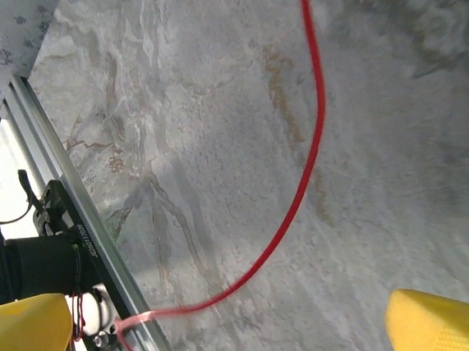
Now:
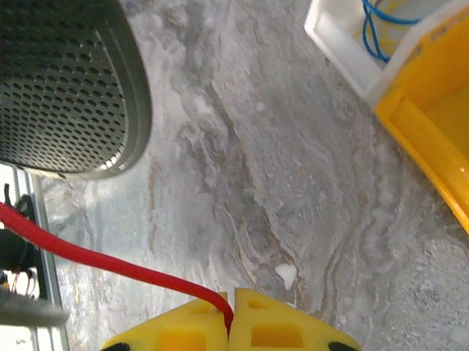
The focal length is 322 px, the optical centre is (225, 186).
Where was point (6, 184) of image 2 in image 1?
[21, 170]
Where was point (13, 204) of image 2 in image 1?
[39, 197]
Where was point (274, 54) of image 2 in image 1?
out of view
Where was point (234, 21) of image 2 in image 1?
out of view
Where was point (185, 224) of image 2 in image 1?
[399, 151]
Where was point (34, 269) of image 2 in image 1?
[101, 286]
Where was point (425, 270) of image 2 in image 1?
out of view
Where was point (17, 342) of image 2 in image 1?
out of view
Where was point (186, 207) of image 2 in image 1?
[387, 115]
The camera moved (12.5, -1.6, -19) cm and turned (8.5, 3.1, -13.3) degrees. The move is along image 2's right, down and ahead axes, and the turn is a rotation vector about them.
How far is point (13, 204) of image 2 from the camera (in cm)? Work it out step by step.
Match in image 1: (39, 197)
Lens distortion: small
Corrected for the turn = (39, 197) rotated by (-8.5, -3.1, 13.3) degrees = (11, 199)
Shift in y = 199 − 204 = -5 px, too small to triangulate
Depth by eye ≈ 57.5 cm
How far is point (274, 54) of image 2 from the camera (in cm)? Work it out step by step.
Match in image 1: out of view, so can't triangulate
Depth by eye ≈ 36.3 cm
